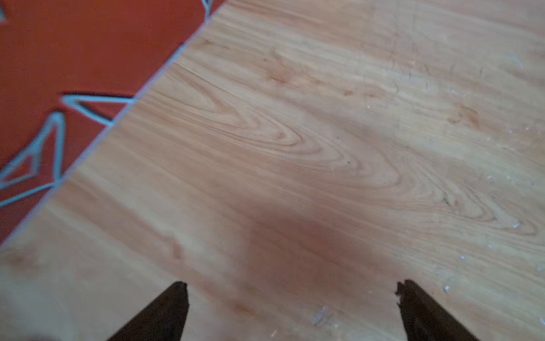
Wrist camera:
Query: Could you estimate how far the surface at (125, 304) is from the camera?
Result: 156 mm
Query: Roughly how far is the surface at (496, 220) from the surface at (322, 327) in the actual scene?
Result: 149 mm
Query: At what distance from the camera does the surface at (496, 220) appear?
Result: 150 mm
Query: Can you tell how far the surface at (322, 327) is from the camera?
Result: 138 mm
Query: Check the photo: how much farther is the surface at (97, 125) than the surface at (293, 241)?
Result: 94 mm
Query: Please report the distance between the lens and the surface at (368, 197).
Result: 166 mm
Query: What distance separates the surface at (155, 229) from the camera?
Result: 173 mm
